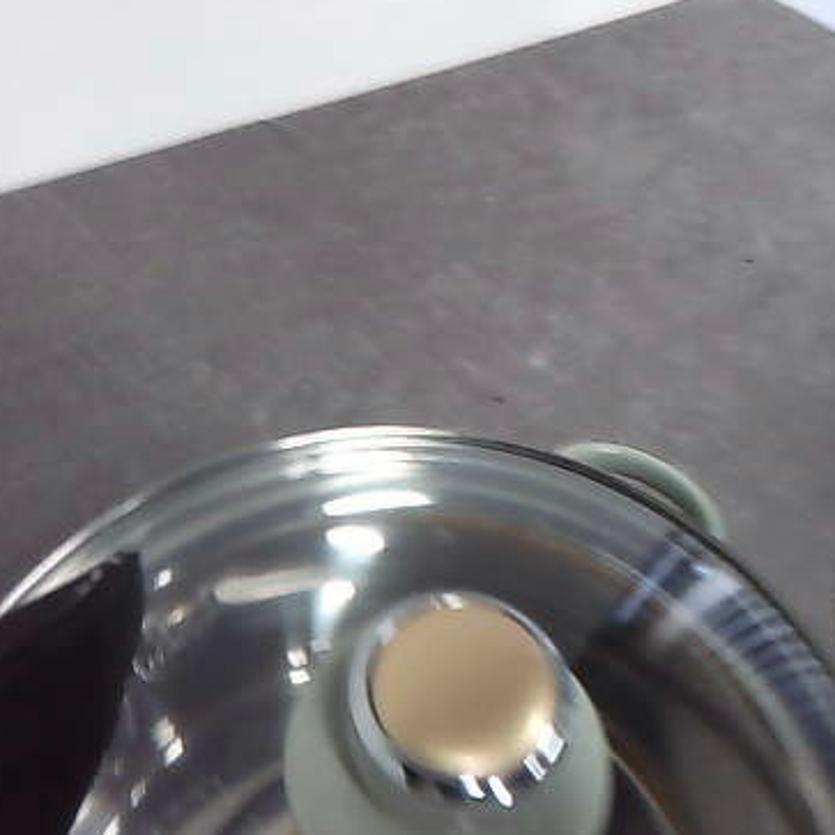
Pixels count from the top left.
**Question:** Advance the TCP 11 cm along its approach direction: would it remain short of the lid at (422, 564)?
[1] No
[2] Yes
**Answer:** 2

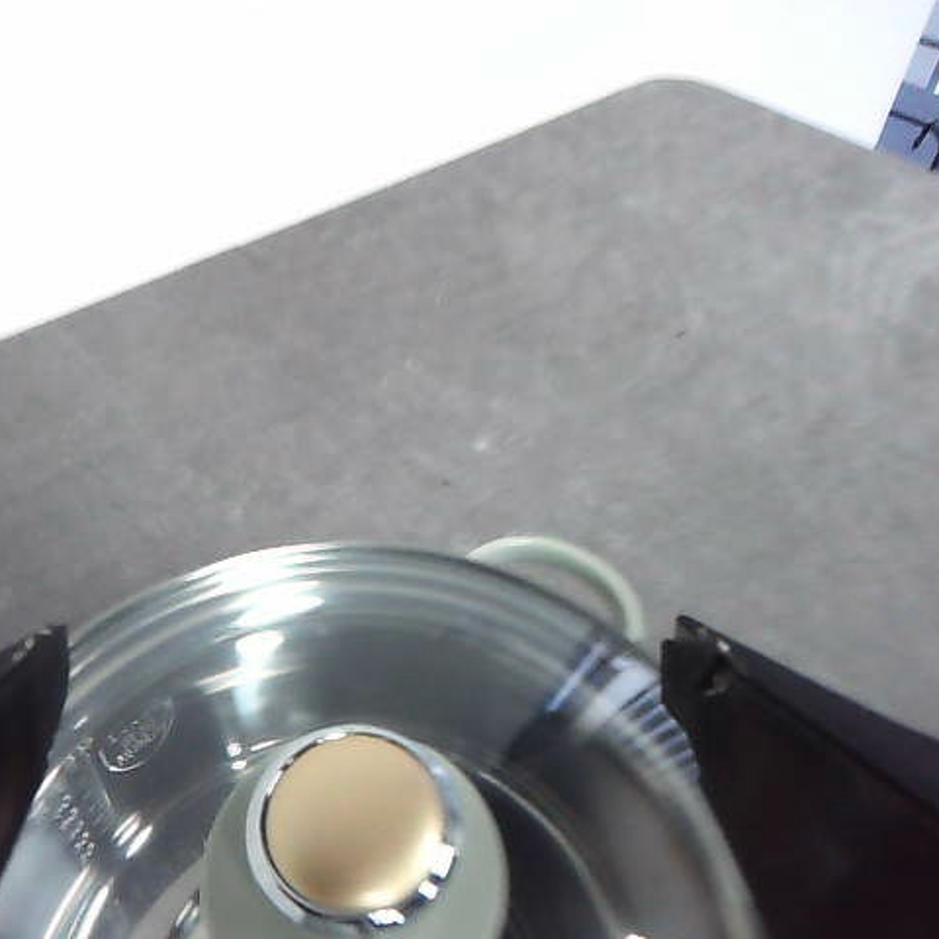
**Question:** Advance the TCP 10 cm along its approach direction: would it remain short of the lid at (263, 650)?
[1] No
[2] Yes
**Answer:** 2

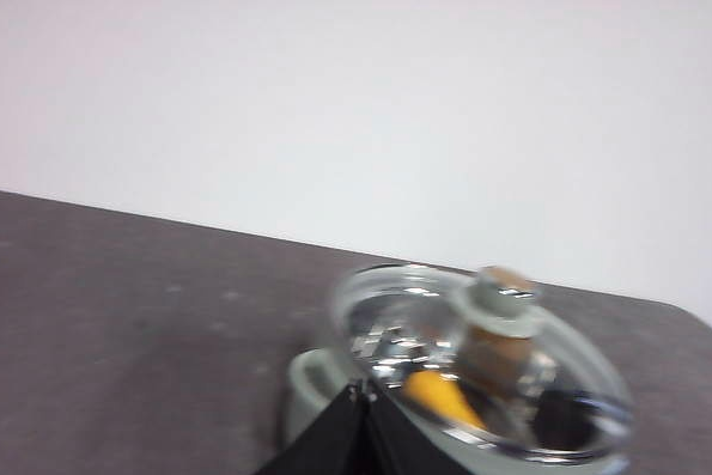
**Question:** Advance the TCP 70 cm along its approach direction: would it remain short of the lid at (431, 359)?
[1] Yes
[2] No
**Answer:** 2

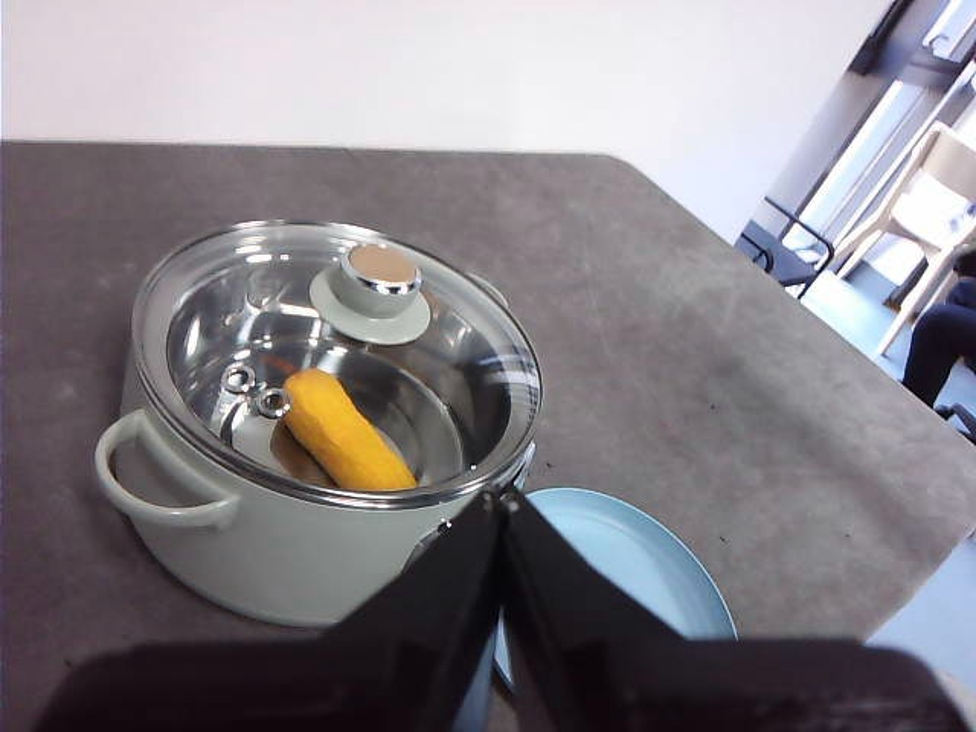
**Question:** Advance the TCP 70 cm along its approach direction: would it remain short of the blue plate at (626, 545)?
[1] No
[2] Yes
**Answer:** 1

